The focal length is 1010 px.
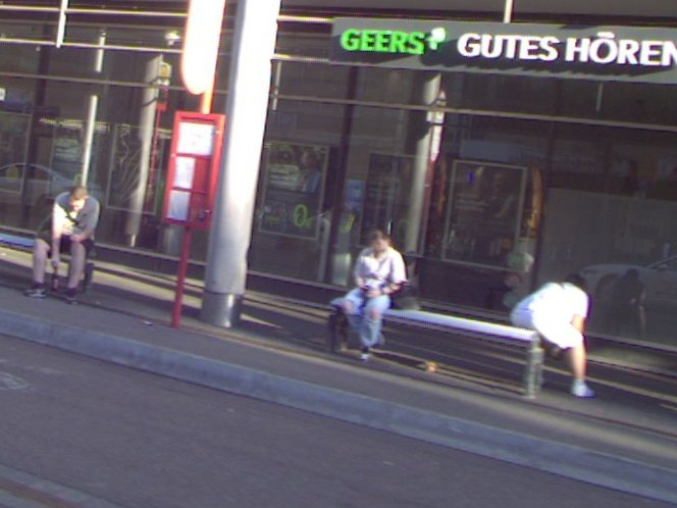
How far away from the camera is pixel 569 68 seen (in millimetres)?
9206

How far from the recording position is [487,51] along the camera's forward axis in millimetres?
9312

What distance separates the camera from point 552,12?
12241mm

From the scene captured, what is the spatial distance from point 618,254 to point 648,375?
52.1 inches

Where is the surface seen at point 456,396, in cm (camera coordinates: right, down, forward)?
(90, 108, 845)

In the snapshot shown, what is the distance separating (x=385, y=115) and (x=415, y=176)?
1.97 meters

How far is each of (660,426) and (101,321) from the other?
478cm

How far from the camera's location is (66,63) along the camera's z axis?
17436mm

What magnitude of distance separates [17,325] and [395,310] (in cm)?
340

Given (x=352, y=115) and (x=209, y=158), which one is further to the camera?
(x=352, y=115)

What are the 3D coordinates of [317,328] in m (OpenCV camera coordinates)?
(-0.26, 0.79, 11.34)

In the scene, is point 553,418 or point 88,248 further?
point 88,248

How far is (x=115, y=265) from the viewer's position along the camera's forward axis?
14.5 m

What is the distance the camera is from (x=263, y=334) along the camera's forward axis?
10.4 meters

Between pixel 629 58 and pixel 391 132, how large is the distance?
6096mm

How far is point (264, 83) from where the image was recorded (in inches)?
404

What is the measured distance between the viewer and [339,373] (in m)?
8.52

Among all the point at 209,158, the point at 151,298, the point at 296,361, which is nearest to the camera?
the point at 296,361

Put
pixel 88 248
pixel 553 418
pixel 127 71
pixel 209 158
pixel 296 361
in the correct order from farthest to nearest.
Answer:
pixel 127 71
pixel 88 248
pixel 209 158
pixel 296 361
pixel 553 418

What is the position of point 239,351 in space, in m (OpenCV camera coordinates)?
(-0.86, 0.81, 8.73)

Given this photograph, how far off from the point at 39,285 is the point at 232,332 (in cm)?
211

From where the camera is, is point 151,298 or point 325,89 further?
point 325,89

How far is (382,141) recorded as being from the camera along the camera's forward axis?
1492 centimetres
